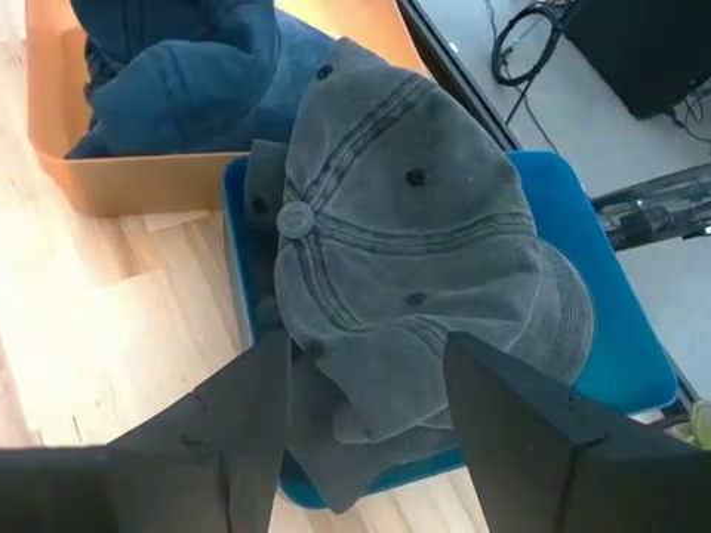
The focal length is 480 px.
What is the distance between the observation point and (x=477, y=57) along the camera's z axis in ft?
6.831

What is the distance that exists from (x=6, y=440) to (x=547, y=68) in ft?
8.107

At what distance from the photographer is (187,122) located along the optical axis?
0.252 metres

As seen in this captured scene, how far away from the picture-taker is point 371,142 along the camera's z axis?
9.13 inches

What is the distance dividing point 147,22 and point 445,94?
0.524 feet

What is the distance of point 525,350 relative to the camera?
0.262 metres

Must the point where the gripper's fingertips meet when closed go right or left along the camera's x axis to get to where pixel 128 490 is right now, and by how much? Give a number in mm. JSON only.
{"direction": "left", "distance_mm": 21}

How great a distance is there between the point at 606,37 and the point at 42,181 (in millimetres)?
2585

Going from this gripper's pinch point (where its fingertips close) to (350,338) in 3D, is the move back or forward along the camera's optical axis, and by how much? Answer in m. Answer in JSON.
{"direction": "forward", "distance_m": 0.073}

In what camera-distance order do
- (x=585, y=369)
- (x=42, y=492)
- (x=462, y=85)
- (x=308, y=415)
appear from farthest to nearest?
1. (x=462, y=85)
2. (x=585, y=369)
3. (x=308, y=415)
4. (x=42, y=492)

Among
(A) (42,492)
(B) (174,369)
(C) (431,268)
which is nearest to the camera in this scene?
(A) (42,492)

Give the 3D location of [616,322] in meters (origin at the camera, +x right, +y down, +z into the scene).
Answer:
(0.176, 0.038, 0.331)

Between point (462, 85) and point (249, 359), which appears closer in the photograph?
point (249, 359)

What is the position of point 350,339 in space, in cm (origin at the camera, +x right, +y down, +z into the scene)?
(-0.2, 2.8, 18.1)

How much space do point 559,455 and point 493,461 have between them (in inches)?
0.81

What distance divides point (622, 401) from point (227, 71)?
1.023 feet

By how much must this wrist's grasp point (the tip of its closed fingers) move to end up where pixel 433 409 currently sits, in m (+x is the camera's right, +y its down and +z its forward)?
(0.024, 0.035, 0.073)

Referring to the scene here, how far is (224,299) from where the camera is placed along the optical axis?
298 mm

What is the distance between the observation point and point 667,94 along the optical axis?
2211 mm

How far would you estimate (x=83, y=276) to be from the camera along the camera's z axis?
27.6 centimetres

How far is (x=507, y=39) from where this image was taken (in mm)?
2092

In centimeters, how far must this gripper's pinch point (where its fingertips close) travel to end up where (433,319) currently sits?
8.5

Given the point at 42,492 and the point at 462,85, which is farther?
the point at 462,85

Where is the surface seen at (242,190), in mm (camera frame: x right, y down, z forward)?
(-61, -41, 256)

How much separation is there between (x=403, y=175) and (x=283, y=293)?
0.085 metres

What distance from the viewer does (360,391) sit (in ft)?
0.549

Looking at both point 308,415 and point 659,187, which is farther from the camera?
point 659,187
